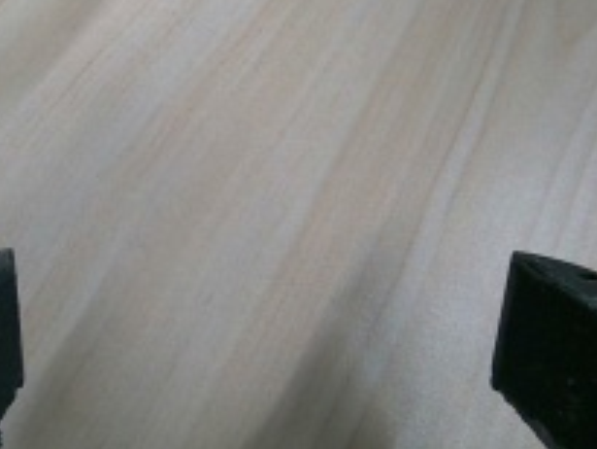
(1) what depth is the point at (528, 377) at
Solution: 95 millimetres
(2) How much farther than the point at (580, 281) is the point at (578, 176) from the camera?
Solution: 68 millimetres
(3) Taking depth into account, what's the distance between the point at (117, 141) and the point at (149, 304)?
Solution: 36 millimetres
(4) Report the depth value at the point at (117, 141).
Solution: 132 millimetres
